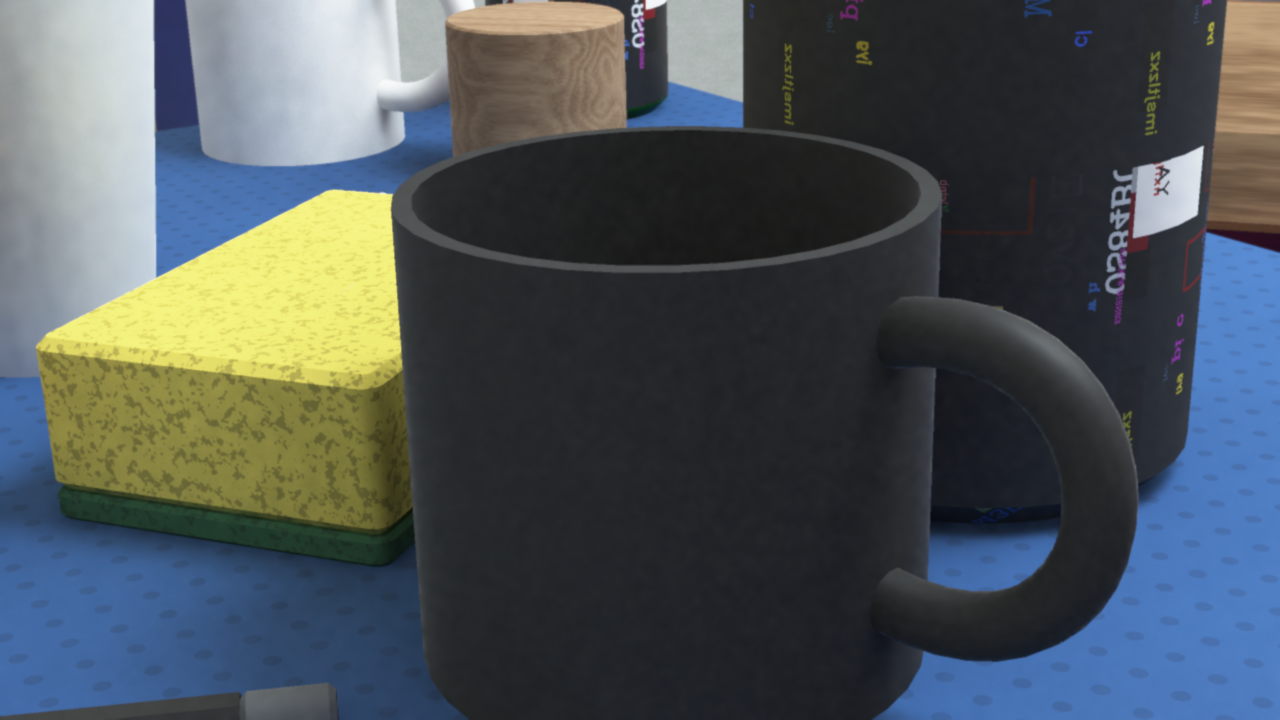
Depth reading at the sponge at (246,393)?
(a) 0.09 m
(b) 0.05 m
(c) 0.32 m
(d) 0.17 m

(c)

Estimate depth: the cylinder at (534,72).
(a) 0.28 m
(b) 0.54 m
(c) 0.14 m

(b)

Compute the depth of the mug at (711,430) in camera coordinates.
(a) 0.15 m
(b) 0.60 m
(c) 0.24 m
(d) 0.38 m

(c)

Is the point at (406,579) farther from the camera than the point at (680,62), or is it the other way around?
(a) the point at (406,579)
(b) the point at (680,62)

(b)

